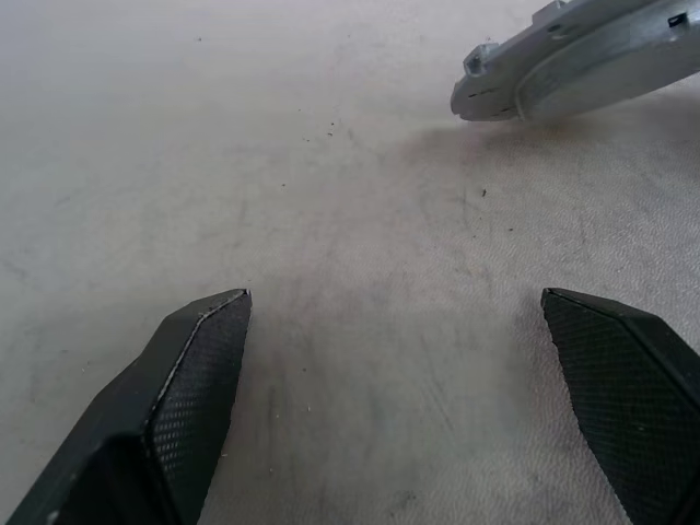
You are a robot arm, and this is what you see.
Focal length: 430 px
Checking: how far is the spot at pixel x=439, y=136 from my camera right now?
about 13.3 cm
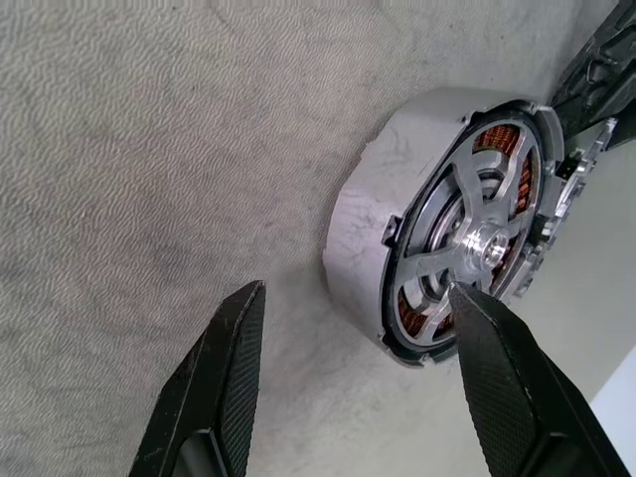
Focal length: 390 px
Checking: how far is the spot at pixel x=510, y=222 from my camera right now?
about 16.0 cm
